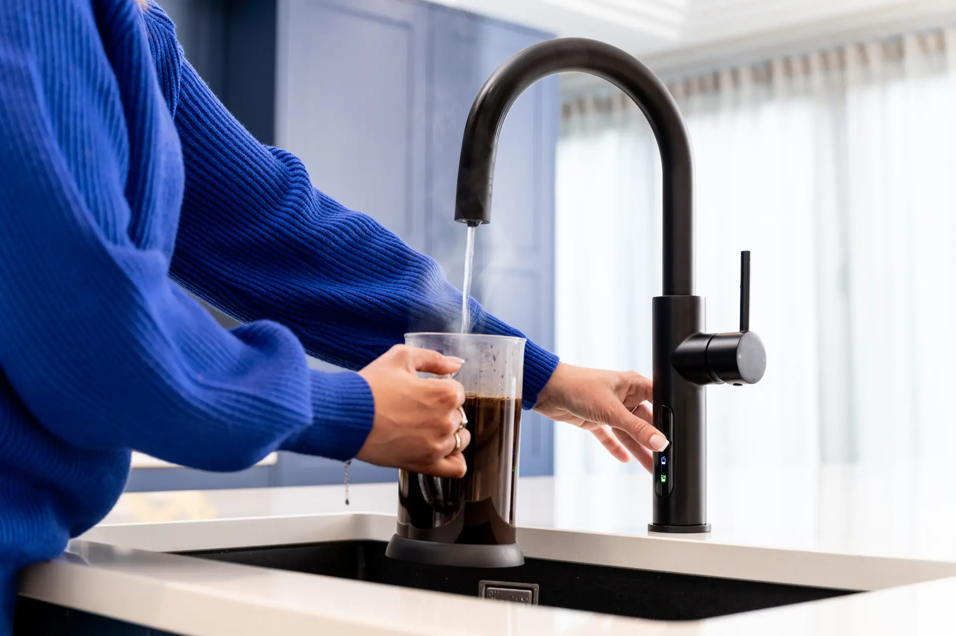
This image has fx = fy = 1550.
- the depth at the sweater sleeve @ x=303, y=248?
A. 1.28m
B. 2.88m
C. 1.92m
D. 4.34m
- A.
- the depth at the sweater cuff @ x=533, y=357?
A. 1.33m
B. 0.68m
- A.
- the depth at the faucet body @ x=677, y=299?
A. 0.63m
B. 5.18m
C. 1.27m
D. 2.56m
- C.
- the depth at the faucet base ring @ x=679, y=529?
A. 1.21m
B. 11.36m
C. 5.39m
D. 2.56m
- A.
- the depth at the black sink @ x=540, y=574?
A. 4.79m
B. 1.21m
C. 2.41m
D. 9.52m
- B.
- the depth at the glass carafe @ x=484, y=455?
A. 1.12m
B. 0.51m
C. 0.11m
D. 0.23m
- A.
- In three-dimensional space, how far apart are the sweater sleeve @ x=303, y=248 and the sweater cuff @ x=533, y=357?
A. 0.22m
B. 0.15m
C. 0.31m
- A.
